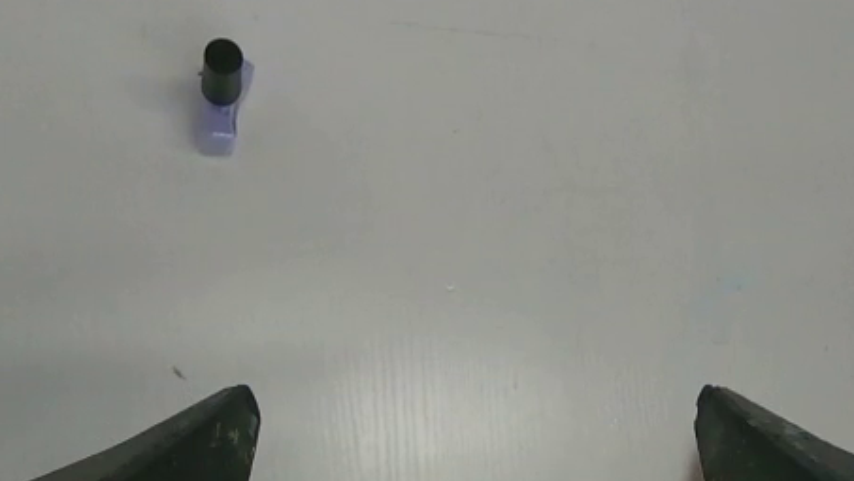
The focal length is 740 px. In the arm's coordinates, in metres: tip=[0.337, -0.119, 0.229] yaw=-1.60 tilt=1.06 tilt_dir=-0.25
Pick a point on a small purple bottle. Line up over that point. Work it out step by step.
Small purple bottle: pixel (225, 68)
Going straight down, the gripper lands at: (307, 408)
Gap right in the picture: about -0.047 m
Gap up in the picture: about 0.135 m
Picture right, in the arm's axes = (cos(yaw), sin(yaw)) = (cos(-1.60), sin(-1.60)) = (-0.029, -1.000)
Picture up, in the arm's axes = (-sin(yaw), cos(yaw)) = (1.000, -0.029)
Move = gap right * picture right + gap up * picture up = -0.047 * (-0.029, -1.000) + 0.135 * (1.000, -0.029) = (0.136, 0.043) m
New position = tip + move = (0.337, -0.119) + (0.136, 0.043) = (0.473, -0.076) m
Length of the move = sqrt(0.136^2 + 0.043^2) = 0.143 m
Lined up before moving (within 0.02 m)? 0.143 >= 0.02, so no
